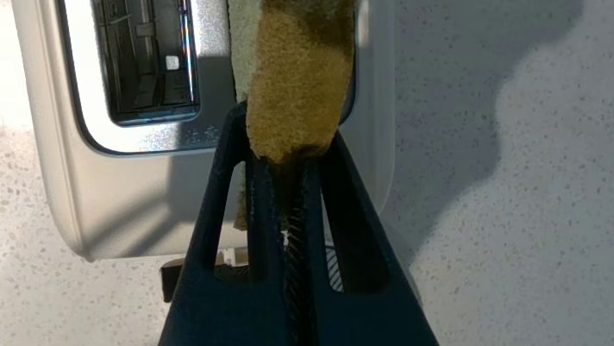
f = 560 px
<question>Tell me the distance from the viewpoint to the spot at pixel <3, 310>. Give it in millimetres.</question>
<answer>357</answer>
<question>hey which is further back, the spot at pixel <404, 45> or the spot at pixel <216, 79></question>
<answer>spot at pixel <404, 45></answer>
<question>How far does the spot at pixel <586, 69> lie from the point of view of this shot (millimetres)?</question>
<answer>401</answer>
